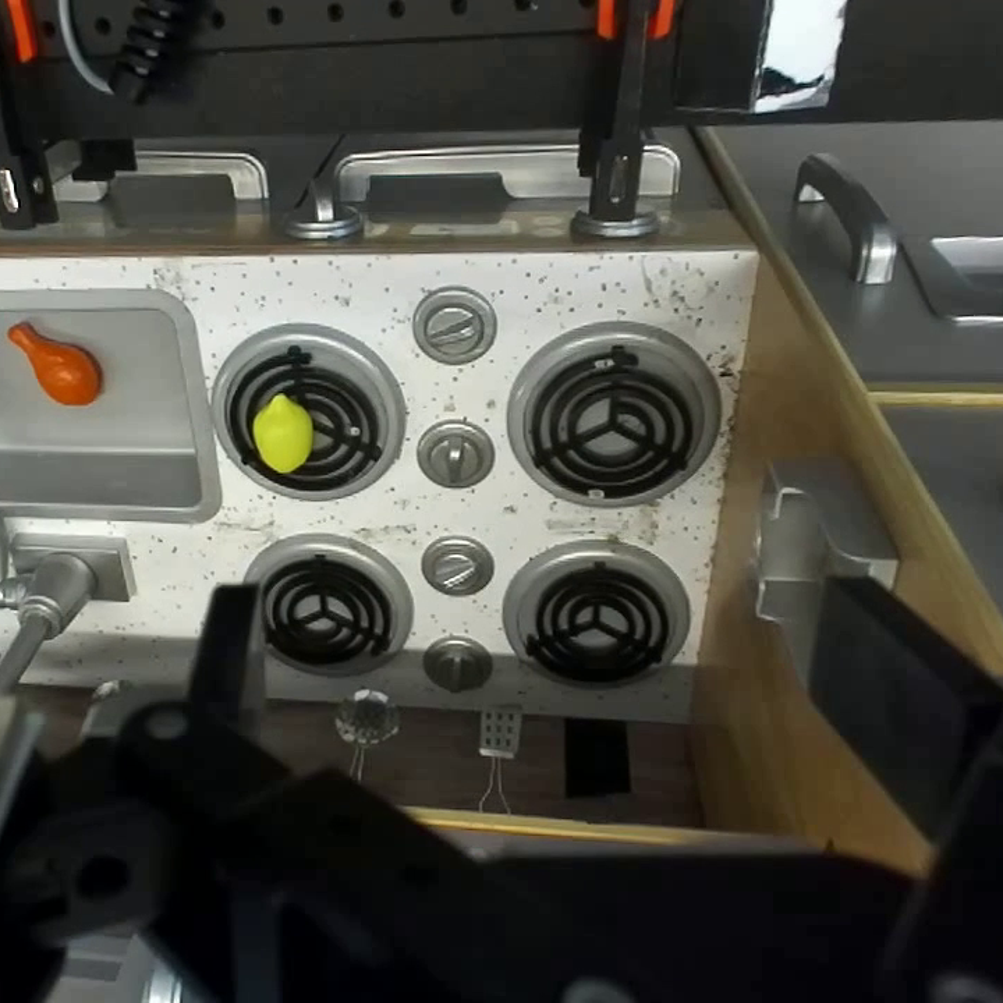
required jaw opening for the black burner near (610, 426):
0.100 meters
